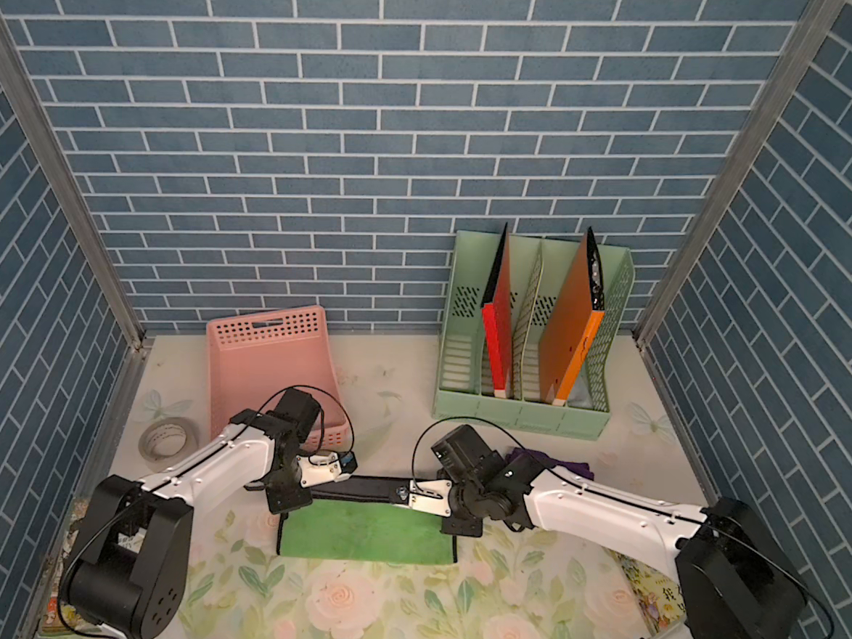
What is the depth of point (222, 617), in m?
0.84
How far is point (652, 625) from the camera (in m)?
0.83
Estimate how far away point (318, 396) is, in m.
0.81
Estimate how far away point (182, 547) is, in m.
0.48
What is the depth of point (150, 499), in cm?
49.8
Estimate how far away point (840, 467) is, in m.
0.75
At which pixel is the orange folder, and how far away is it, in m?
(564, 351), 0.935 m
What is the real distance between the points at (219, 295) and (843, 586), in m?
1.19
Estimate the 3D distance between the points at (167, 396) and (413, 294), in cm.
57.1
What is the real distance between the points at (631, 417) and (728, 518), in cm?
66.2
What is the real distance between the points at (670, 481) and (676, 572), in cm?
61.5
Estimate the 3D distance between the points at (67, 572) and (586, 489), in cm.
51.5
